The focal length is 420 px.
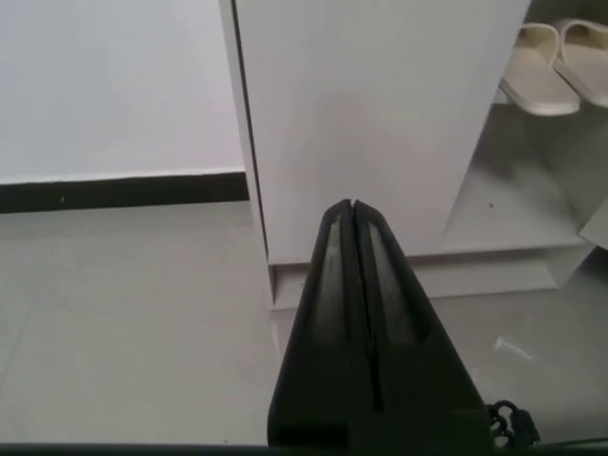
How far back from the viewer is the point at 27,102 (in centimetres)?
59.4

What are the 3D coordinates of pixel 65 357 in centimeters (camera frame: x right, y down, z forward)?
(-33.2, 18.0, 57.8)

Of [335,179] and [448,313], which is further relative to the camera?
[448,313]

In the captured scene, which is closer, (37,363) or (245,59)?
(245,59)

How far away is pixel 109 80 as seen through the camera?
0.578m

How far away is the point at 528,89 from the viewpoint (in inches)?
16.34

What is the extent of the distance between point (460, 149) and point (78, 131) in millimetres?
548

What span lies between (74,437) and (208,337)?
198 mm

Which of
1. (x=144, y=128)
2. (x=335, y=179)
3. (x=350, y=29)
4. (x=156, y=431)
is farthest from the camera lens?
(x=144, y=128)

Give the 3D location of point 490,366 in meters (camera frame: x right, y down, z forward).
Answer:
(0.262, 0.195, 0.570)

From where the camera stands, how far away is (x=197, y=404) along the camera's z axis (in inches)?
21.23

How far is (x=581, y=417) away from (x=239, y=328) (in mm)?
480

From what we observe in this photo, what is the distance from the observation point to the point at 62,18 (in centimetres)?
51.9

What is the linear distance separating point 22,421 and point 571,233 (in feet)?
2.485

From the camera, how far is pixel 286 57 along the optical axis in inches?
12.72

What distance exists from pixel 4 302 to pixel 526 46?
78.9cm

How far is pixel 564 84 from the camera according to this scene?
42.6 centimetres

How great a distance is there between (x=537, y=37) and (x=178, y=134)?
501 mm

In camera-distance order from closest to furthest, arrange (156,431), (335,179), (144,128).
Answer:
(335,179)
(156,431)
(144,128)

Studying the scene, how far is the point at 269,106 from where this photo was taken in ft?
1.159

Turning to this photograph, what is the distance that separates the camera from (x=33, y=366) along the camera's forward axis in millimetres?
571

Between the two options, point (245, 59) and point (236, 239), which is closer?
point (245, 59)

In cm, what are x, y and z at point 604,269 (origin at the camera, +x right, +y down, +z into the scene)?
(50.1, 7.0, 66.9)
